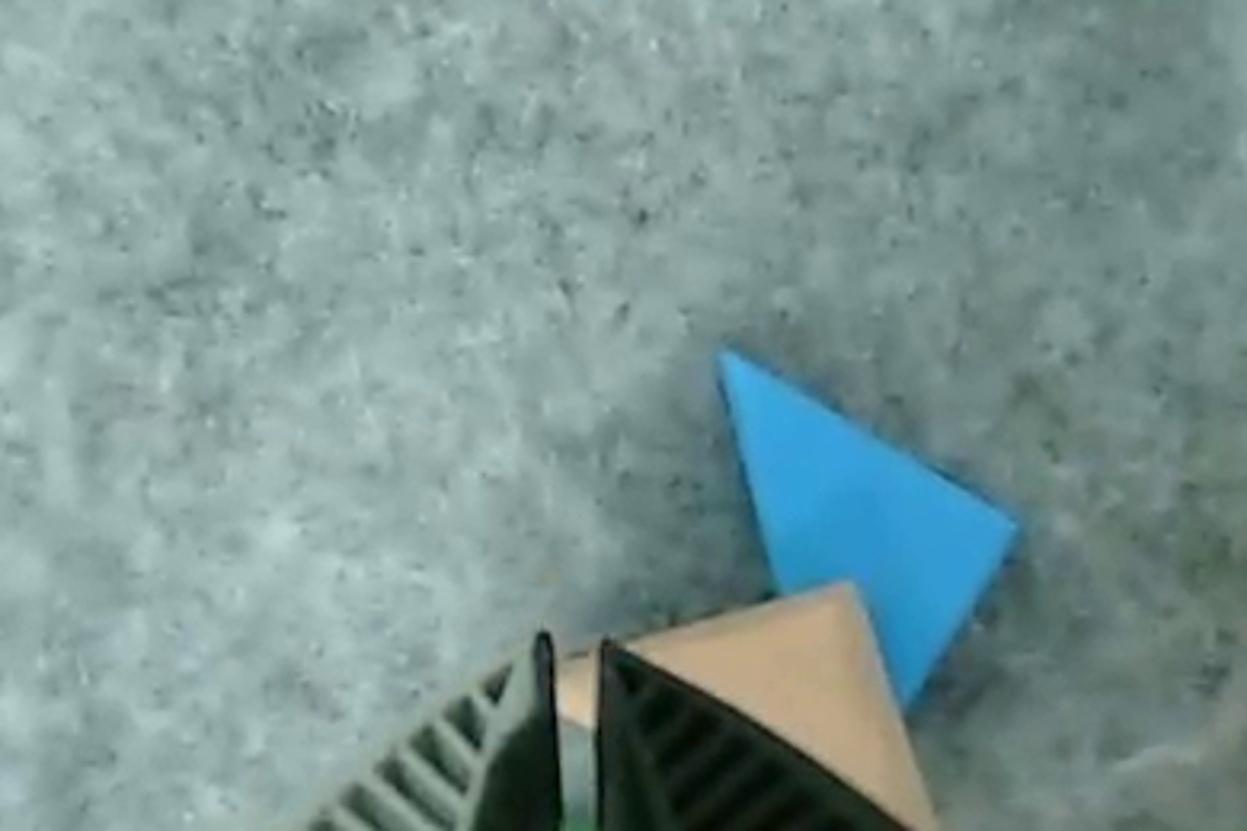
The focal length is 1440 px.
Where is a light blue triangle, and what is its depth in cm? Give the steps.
Pixel: (868, 522)
Endpoints: (779, 590), (875, 439)
Apparent size = sqrt((875 - 779)^2 + (590 - 439)^2) = 179 px
Physical size: about 1.8 cm
Distance from the camera = focal length * physical size / apparent size = 1440 * 1.8 / 179 = 14.5 cm
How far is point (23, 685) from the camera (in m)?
0.15
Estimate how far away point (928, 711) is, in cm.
15.3
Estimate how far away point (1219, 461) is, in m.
0.15
